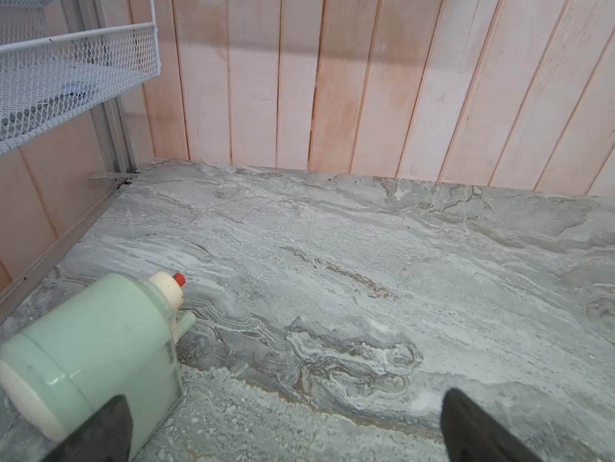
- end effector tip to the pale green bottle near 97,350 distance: 3.8 inches
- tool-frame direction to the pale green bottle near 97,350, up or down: down
